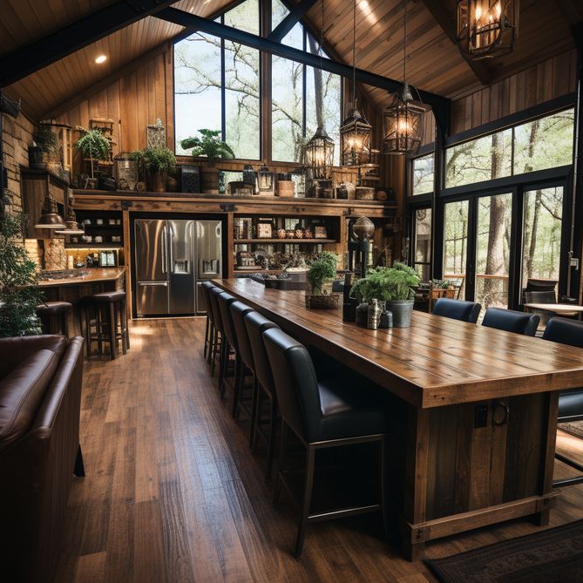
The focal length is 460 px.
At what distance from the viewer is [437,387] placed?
1.61 m

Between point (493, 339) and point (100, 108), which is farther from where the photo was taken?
point (100, 108)

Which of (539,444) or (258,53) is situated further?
(258,53)

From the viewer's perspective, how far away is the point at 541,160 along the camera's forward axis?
19.9 feet

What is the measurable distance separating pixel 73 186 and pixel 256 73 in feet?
13.7

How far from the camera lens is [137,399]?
387 cm

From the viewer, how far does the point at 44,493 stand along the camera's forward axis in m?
1.42

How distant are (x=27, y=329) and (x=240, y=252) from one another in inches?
230

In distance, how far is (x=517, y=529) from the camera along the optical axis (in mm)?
2092

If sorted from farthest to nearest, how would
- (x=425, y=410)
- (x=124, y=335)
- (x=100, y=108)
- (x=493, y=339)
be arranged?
(x=100, y=108)
(x=124, y=335)
(x=493, y=339)
(x=425, y=410)

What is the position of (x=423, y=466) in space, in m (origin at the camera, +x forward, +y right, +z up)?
(1.87, 0.54, -0.72)

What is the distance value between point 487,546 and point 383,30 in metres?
8.00

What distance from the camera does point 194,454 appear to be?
286 cm

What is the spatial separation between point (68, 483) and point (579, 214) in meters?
5.86

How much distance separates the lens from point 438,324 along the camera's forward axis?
2901 millimetres

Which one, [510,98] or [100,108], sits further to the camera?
[100,108]

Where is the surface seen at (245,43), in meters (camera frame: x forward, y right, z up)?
(7.24, -0.74, 3.99)

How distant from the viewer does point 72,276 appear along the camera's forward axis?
5.30m

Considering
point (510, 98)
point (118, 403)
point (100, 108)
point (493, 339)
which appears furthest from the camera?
point (100, 108)

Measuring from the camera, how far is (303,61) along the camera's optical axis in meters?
7.41

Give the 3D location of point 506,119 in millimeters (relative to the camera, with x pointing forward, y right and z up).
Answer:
(6595, 3179, 2535)

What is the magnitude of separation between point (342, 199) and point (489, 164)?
2.89 metres

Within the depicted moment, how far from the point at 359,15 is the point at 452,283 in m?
4.97
